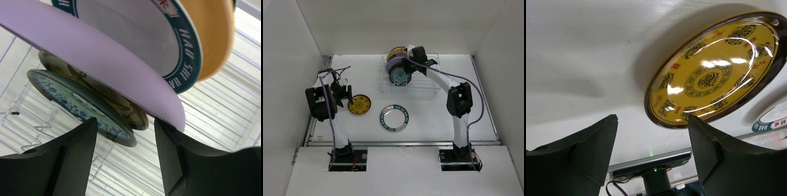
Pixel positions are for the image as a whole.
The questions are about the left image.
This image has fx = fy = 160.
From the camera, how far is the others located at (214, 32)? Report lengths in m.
~0.116 m.
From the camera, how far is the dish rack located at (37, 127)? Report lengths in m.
~0.275 m.
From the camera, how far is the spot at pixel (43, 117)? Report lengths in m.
~0.275 m.
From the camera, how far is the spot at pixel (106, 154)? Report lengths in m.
~0.274 m.
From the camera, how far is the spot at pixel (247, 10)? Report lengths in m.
~0.278 m.
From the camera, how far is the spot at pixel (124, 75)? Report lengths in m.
~0.084 m.
